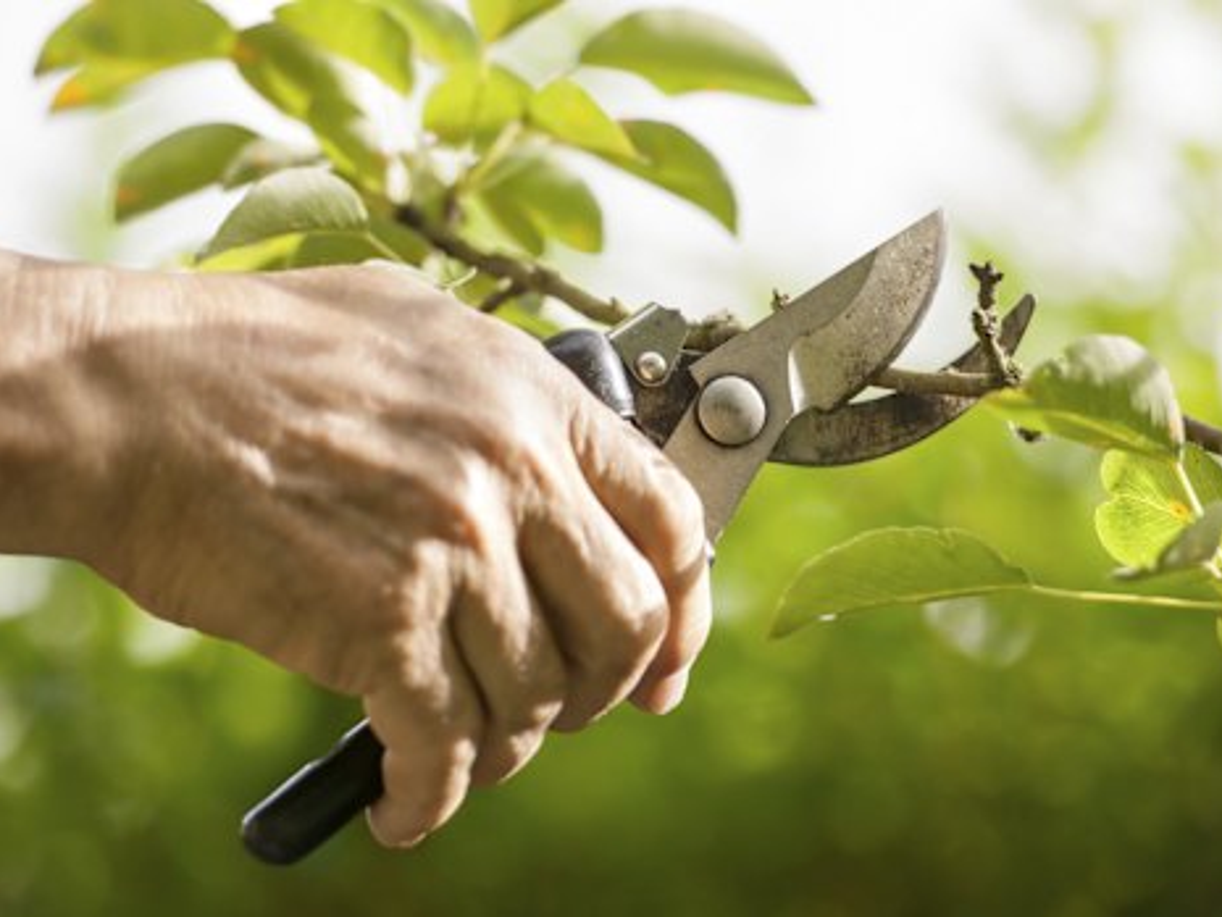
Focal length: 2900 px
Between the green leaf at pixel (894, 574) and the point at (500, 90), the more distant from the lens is the point at (500, 90).
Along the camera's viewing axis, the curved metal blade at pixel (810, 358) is 65 cm out.
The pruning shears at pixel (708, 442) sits 65 cm from the camera.
